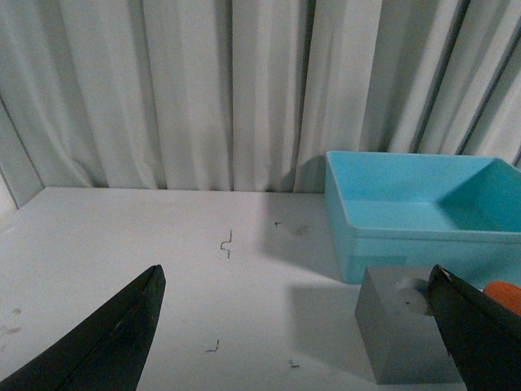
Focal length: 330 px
> What's the forward offset of the round-recess cube at <400, 335> from the fingertips along the tool axis?
110 mm
> The round-recess cube at <400, 335> — left of the gripper or not?
No
> In the wrist cam view, is the round-recess cube at <400, 335> up or down from where the gripper points, and by how much?
Down: 177 mm
